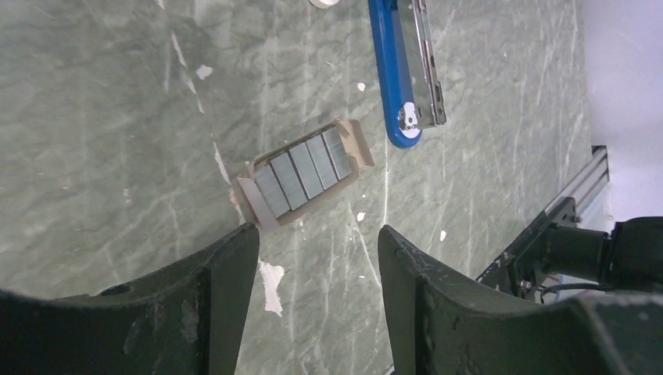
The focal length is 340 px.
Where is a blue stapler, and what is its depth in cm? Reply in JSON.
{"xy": [410, 89], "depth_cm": 26.2}
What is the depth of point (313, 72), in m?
0.22
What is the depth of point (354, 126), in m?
0.22
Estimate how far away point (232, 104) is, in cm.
18.9
